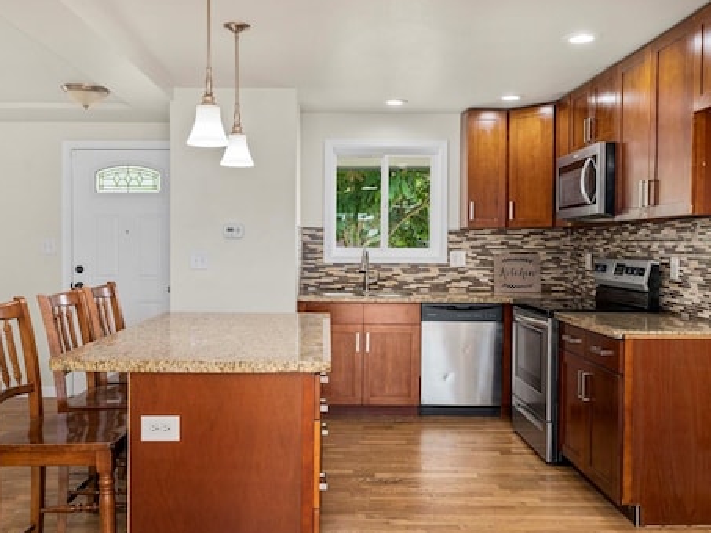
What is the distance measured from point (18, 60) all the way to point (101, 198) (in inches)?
60.9

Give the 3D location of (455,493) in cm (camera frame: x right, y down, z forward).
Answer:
(49, 110, 320)

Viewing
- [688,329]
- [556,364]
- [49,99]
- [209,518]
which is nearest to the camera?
[209,518]

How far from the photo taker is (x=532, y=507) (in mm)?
3054

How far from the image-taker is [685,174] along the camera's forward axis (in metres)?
2.86

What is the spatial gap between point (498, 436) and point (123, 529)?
234 cm

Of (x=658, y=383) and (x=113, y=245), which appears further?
(x=113, y=245)

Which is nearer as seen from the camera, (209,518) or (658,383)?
(209,518)

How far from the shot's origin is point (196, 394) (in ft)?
6.60

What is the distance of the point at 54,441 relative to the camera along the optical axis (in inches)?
81.1

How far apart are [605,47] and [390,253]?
2316mm

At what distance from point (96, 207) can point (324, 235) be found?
1.75 metres

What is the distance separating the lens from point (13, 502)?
119 inches

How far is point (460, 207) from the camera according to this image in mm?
4953

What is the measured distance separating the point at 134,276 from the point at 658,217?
3628 millimetres

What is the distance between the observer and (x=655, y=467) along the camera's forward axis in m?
2.83

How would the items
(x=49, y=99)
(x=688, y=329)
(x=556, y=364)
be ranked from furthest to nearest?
(x=49, y=99) > (x=556, y=364) > (x=688, y=329)

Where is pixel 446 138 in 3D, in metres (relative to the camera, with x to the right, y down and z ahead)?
(0.70, -0.99, 5.02)

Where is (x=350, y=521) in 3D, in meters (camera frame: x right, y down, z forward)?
(-0.02, 1.11, 2.85)

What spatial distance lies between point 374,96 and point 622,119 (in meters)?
1.59

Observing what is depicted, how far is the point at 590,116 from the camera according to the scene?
391 cm

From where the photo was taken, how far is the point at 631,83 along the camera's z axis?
132 inches
